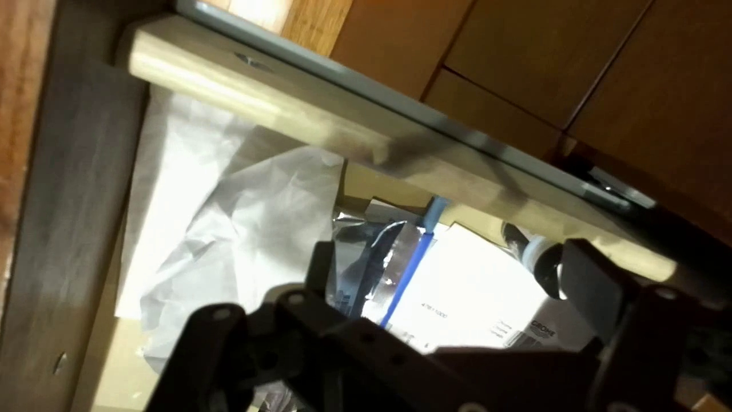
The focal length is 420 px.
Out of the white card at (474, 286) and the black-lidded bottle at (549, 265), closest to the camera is the black-lidded bottle.
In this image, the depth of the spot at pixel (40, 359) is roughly 14.9 cm.
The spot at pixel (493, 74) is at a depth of 34.5 cm.
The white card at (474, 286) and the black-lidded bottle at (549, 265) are 5.9 cm apart.
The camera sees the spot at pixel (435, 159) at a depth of 14.8 cm.
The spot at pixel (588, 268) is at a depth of 14.0 cm.
